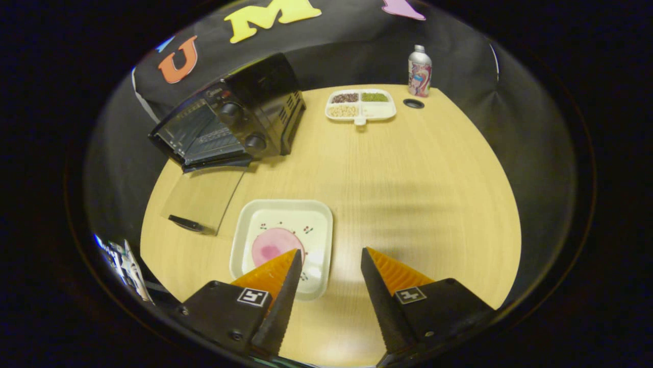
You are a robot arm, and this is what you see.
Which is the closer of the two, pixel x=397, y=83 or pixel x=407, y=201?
Pixel x=407, y=201.

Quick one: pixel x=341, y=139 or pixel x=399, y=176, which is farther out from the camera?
Pixel x=341, y=139.

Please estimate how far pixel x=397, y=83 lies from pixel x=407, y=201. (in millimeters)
532mm.

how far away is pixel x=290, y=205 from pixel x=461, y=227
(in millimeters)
251mm.

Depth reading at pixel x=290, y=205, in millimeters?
234mm.

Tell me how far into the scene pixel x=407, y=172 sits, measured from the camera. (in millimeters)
228mm.

